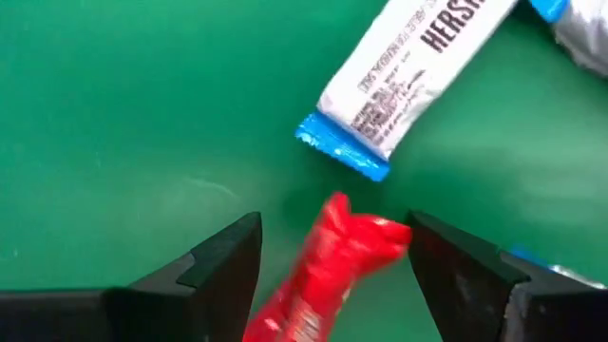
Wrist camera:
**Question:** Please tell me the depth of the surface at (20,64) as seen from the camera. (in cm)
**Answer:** around 14.2 centimetres

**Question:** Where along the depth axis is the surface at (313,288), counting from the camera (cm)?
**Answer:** around 9.7 centimetres

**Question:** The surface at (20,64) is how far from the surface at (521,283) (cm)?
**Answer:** around 20.7 centimetres

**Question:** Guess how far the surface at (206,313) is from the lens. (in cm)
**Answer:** around 6.1 centimetres

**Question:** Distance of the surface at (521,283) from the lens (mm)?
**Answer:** around 59 millimetres

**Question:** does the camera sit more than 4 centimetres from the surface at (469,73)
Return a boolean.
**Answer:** true

